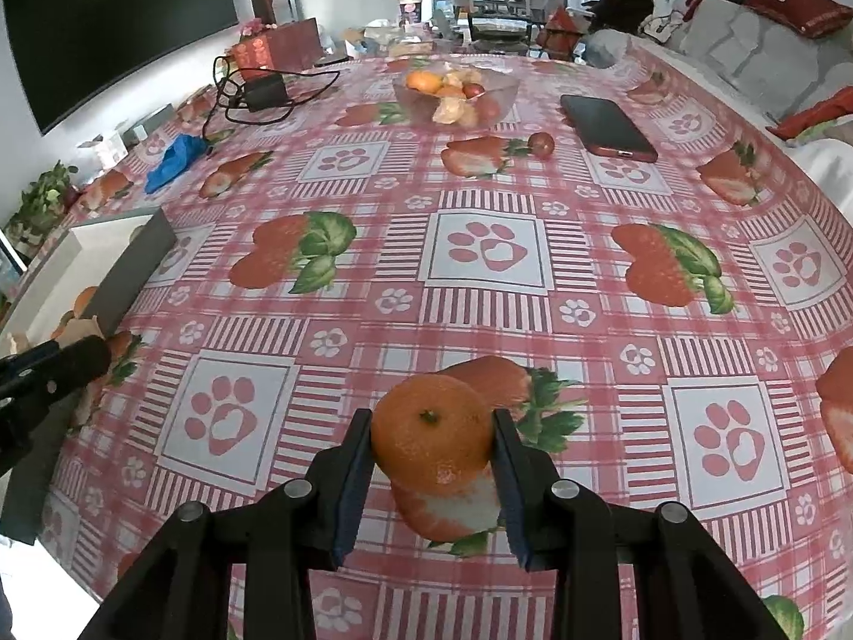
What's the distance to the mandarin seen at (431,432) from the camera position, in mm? Close to 96 mm.
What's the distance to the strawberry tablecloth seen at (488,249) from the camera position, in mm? Close to 214 mm.
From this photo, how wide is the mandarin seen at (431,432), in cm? That'd be about 3.5 cm.
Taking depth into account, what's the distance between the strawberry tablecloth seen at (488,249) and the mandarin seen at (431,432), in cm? The distance is about 14.3 cm.
